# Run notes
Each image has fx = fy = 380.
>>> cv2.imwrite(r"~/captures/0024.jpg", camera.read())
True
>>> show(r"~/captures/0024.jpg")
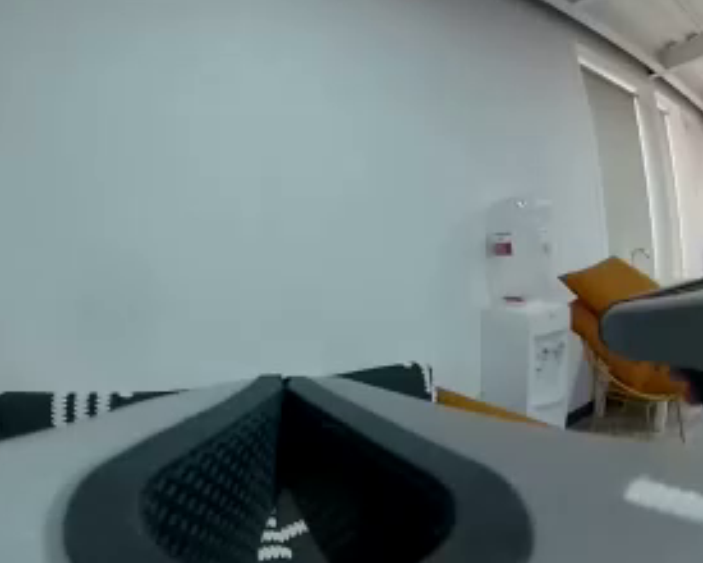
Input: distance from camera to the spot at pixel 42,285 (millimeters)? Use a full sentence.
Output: The distance from the camera to the spot at pixel 42,285 is 924 millimetres.
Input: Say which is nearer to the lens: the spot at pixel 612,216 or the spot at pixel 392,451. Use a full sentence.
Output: Of the spot at pixel 392,451 and the spot at pixel 612,216, the one nearer the lens is the spot at pixel 392,451.
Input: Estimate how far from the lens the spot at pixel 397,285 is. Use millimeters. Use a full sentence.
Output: Measured from the camera, the spot at pixel 397,285 is 1525 millimetres away.
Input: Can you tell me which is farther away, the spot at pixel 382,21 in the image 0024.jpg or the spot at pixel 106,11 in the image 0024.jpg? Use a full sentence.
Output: Ranking the spot at pixel 382,21 in the image 0024.jpg and the spot at pixel 106,11 in the image 0024.jpg by depth, the farther comes out as the spot at pixel 382,21 in the image 0024.jpg.
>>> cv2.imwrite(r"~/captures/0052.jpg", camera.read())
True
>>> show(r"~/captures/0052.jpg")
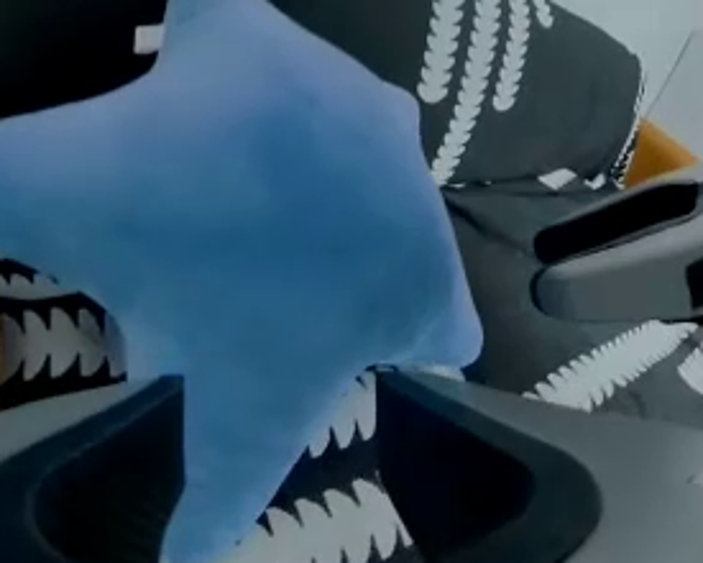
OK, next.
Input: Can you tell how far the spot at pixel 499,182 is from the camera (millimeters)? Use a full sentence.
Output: Looking through the camera, the spot at pixel 499,182 is about 545 millimetres away.
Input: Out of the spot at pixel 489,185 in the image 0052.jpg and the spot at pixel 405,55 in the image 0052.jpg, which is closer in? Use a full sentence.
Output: Looking at the spot at pixel 489,185 in the image 0052.jpg and the spot at pixel 405,55 in the image 0052.jpg, the camera sits closer to the spot at pixel 405,55 in the image 0052.jpg.
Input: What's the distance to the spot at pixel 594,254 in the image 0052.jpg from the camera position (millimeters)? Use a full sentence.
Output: The camera is separated from the spot at pixel 594,254 in the image 0052.jpg by 164 millimetres.
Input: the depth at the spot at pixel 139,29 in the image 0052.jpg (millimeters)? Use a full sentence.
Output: The estimated depth of the spot at pixel 139,29 in the image 0052.jpg from the camera is 211 millimetres.
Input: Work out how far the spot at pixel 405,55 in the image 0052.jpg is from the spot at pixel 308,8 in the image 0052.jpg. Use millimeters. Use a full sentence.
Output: As the crow flies, the spot at pixel 405,55 in the image 0052.jpg to the spot at pixel 308,8 in the image 0052.jpg is 116 millimetres.
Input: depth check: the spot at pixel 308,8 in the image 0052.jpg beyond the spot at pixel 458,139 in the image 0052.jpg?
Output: No.
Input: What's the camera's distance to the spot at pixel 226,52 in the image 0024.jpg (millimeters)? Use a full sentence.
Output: Measured from the camera, the spot at pixel 226,52 in the image 0024.jpg is 1150 millimetres away.
